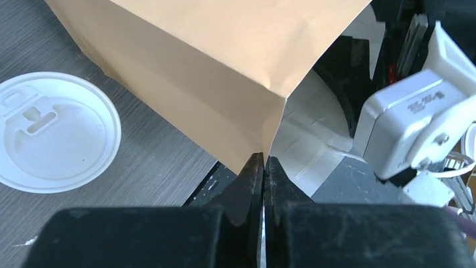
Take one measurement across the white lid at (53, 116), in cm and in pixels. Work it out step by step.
Real size ≈ 8.7 cm
Edge pixels: (53, 72), (53, 192)
Size in the image = 192 - 72 = 120 px
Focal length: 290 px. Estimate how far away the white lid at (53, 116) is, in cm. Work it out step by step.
Depth = focal length * real size / size in the image = 290 * 8.7 / 120 = 21.0 cm
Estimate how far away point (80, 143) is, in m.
0.213
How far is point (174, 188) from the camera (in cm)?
35.1
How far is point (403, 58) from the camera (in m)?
0.160
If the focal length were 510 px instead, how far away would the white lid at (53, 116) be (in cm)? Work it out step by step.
Depth = focal length * real size / size in the image = 510 * 8.7 / 120 = 37.0 cm
